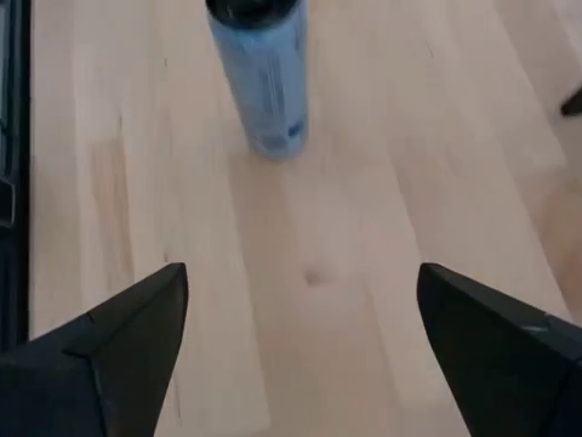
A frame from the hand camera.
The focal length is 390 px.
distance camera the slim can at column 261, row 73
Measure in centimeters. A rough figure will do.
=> 24 centimeters.
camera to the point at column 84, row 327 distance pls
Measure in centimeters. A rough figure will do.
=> 7 centimeters.
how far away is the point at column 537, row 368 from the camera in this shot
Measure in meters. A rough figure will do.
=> 0.07 meters.
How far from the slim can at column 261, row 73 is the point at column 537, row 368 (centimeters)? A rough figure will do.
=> 21 centimeters.
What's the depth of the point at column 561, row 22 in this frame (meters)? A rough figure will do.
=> 0.38 meters.
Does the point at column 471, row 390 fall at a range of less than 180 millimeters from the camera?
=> Yep.
